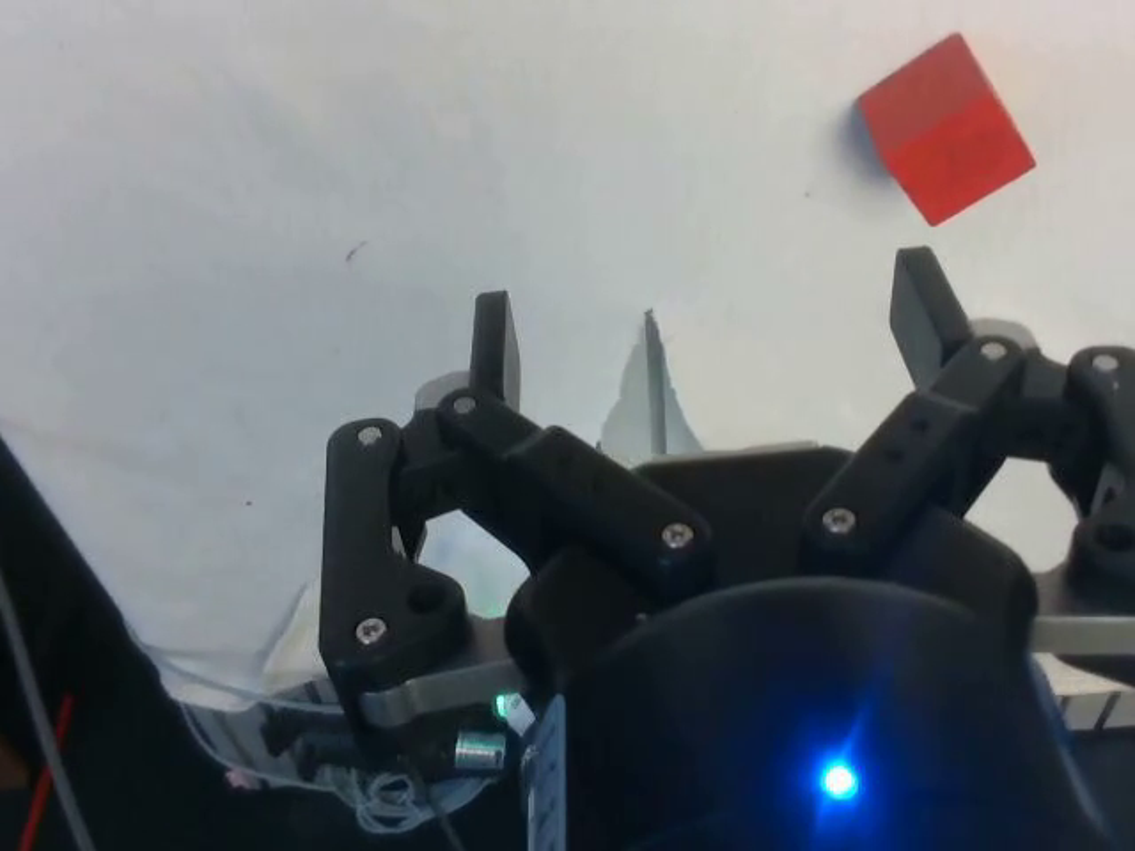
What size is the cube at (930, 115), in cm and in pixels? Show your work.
Actual span ≈ 6.8 cm
Edge pixels: (901, 67), (982, 198)
Span in the image = sqrt((982 - 901)^2 + (198 - 67)^2) = 154 px
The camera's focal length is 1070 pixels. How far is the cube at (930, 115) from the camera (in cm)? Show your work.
Depth = focal length * actual span / span in the image = 1070 * 6.8 / 154 = 47.2 cm
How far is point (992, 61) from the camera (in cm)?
47.8
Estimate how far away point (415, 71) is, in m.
0.474
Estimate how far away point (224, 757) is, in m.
0.930
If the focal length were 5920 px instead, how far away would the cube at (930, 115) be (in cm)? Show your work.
Depth = focal length * actual span / span in the image = 5920 * 6.8 / 154 = 261.4 cm
